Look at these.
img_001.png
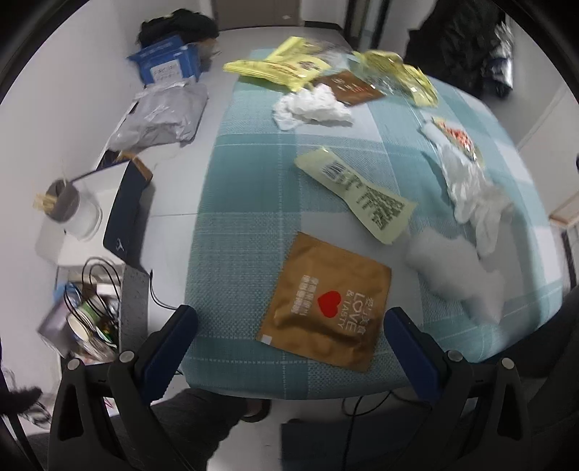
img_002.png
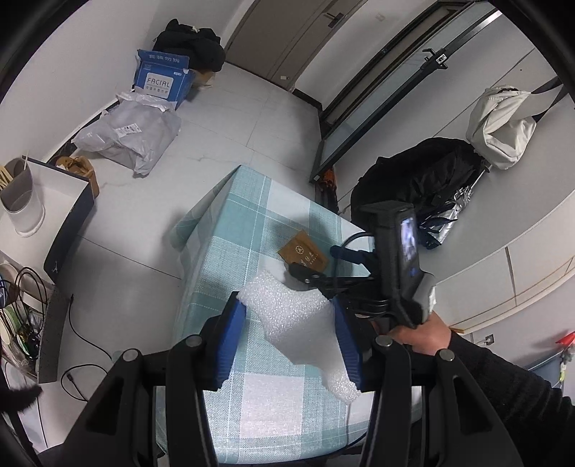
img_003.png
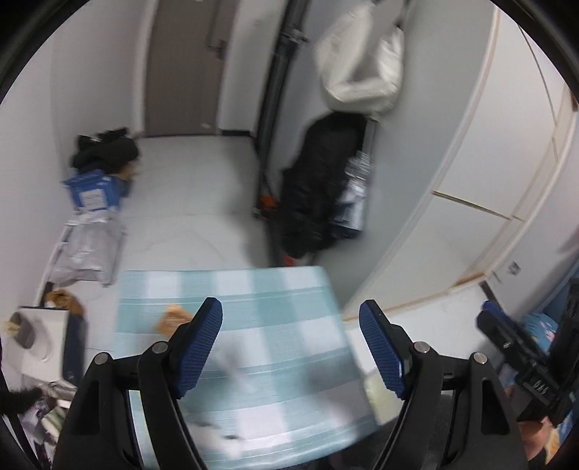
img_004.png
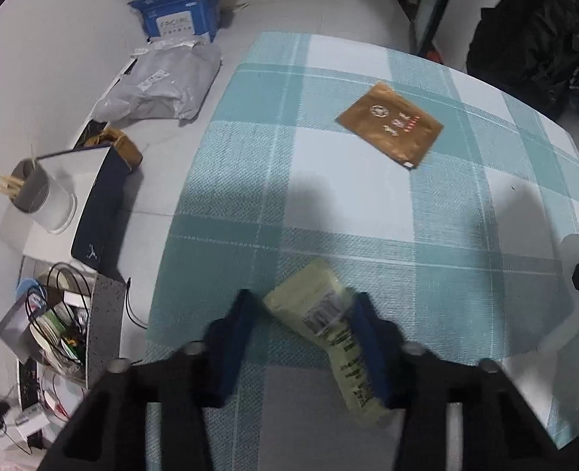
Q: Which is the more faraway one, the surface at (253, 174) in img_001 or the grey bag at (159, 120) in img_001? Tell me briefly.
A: Farther: the grey bag at (159, 120) in img_001
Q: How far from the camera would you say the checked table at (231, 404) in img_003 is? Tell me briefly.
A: Depth: 274 mm.
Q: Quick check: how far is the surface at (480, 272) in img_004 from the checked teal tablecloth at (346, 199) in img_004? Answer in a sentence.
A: I get 99 mm.
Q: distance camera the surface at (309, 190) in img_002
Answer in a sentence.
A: It's 1185 mm away.
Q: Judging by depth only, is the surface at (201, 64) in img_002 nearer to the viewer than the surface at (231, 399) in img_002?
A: no
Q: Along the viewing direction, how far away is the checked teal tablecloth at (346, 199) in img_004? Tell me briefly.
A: 147 mm or so.
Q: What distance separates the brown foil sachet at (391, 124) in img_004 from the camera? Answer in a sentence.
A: It's about 165 mm away.
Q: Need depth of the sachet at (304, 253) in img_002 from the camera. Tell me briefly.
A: 312 mm, roughly.
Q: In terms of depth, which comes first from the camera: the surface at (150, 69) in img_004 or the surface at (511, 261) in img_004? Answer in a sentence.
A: The closer one is the surface at (511, 261) in img_004.
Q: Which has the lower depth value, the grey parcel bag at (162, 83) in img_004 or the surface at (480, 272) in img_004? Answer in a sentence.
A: The closer one is the surface at (480, 272) in img_004.
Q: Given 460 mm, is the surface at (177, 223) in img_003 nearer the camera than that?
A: no
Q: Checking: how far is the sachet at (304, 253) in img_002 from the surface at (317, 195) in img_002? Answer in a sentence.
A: That's roughly 924 mm.
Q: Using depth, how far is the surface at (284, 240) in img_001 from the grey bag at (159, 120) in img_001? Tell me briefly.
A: Around 775 mm, point to point.
